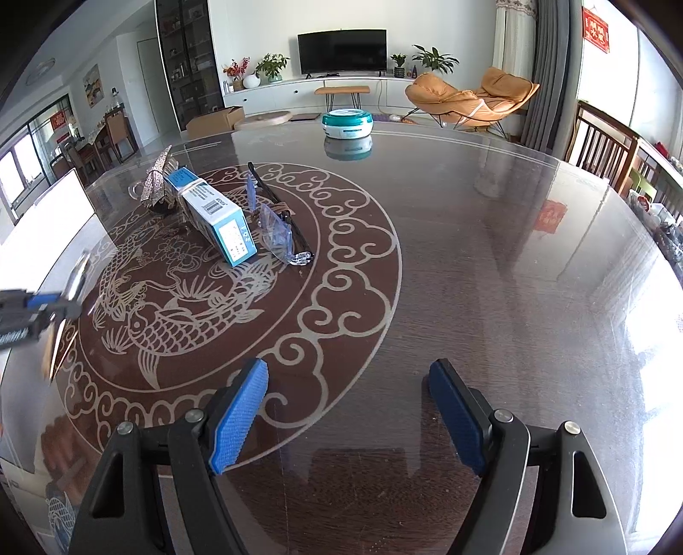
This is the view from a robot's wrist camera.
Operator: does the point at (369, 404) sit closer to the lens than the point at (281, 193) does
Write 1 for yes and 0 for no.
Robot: 1
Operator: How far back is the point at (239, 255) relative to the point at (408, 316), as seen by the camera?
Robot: 28 mm
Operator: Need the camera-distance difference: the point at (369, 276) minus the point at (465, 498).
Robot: 84 mm
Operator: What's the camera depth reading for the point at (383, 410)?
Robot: 118 mm
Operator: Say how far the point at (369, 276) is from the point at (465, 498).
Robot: 142 mm
